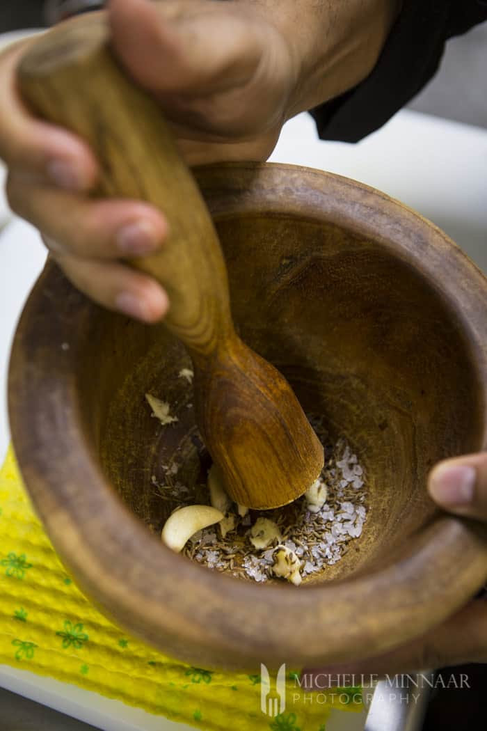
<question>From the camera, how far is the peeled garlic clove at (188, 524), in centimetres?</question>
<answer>around 40.3 cm</answer>
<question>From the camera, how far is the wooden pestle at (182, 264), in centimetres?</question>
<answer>around 33.6 cm</answer>
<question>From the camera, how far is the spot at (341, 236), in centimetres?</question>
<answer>around 39.6 cm</answer>
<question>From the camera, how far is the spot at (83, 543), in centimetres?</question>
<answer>around 32.4 cm</answer>
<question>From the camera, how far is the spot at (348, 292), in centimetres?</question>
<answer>around 41.6 cm</answer>
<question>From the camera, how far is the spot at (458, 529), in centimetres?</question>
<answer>around 34.3 cm</answer>
